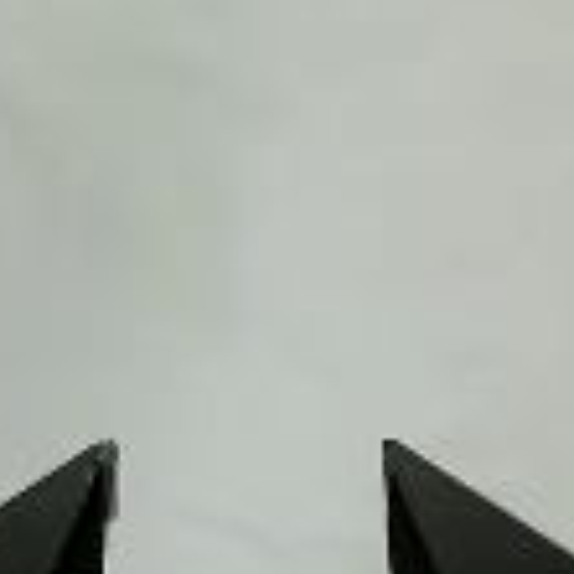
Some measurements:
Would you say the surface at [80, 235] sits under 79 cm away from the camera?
yes

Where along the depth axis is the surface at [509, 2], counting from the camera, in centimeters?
35.9 cm or so.

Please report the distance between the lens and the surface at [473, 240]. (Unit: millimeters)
The depth is 368 mm.

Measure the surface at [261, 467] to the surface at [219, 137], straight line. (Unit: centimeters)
About 11.1 cm apart.

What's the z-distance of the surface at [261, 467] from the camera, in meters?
0.395 m.

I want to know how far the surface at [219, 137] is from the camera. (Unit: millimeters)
It's about 390 mm away.

